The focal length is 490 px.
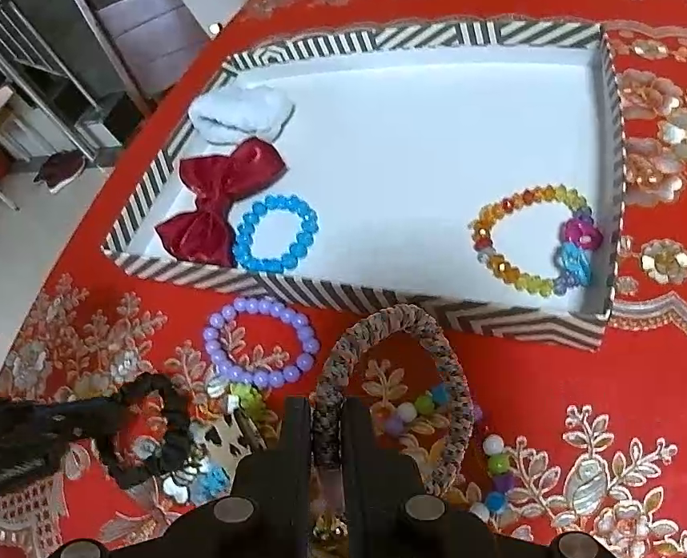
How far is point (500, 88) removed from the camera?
1.064ft

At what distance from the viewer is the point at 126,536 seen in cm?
24.3

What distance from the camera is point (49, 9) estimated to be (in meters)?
2.377

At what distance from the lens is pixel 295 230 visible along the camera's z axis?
31.8cm

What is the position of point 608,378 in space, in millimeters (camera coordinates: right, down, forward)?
(125, 46, 205)

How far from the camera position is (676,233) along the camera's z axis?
227 mm

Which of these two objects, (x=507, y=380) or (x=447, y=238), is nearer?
(x=507, y=380)

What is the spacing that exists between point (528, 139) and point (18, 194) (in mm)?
2874

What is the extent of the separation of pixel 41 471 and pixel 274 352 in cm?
14.4

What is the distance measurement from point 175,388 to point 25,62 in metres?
2.281

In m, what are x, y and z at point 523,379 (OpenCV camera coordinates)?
(0.086, 0.047, 0.221)

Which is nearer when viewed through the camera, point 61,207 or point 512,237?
point 512,237

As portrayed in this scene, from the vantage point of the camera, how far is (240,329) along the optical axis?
296 millimetres

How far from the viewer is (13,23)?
1.595m

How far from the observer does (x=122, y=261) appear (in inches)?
13.14

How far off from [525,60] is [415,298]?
22.6cm

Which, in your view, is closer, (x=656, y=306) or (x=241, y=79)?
(x=656, y=306)
